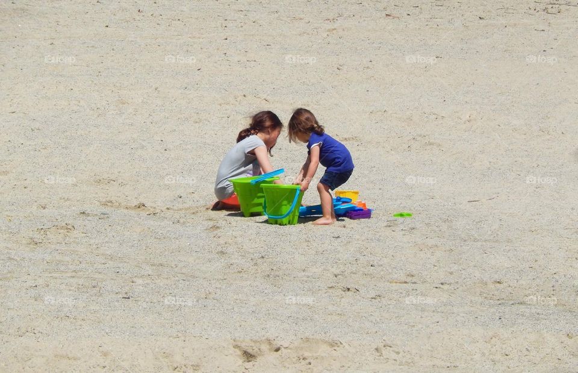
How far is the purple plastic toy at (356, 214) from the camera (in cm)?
1310.2
